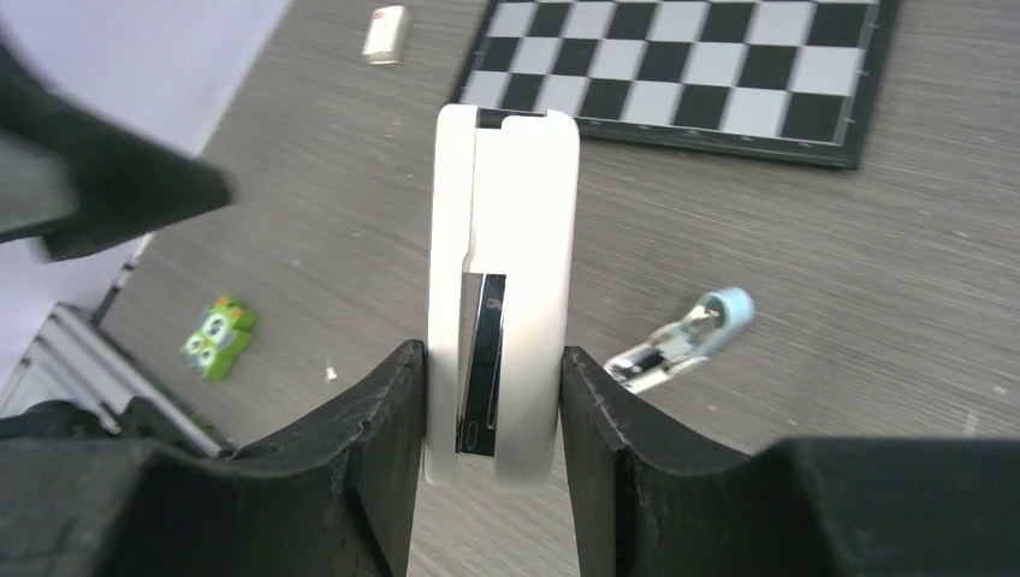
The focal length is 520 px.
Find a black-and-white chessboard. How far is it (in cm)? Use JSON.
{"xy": [734, 77], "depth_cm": 36.1}
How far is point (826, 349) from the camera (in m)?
0.312
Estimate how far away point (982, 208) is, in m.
0.303
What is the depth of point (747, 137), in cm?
34.6
